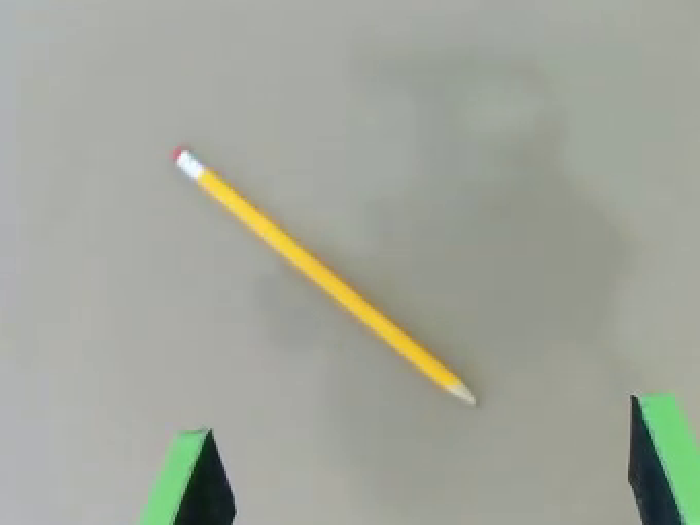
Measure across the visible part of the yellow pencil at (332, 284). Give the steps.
Real size: about 18.2 cm
Edge pixels: (176, 154), (473, 402)
Size in the image = sqrt((473 - 176)^2 + (402 - 154)^2) = 387 px
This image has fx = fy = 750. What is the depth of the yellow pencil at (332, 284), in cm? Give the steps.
Depth = focal length * real size / size in the image = 750 * 18.2 / 387 = 35.3 cm
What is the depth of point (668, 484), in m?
0.111
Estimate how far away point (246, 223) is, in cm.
34.0
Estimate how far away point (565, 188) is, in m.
0.330
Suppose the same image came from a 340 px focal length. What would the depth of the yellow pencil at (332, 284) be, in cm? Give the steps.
Depth = focal length * real size / size in the image = 340 * 18.2 / 387 = 16.0 cm
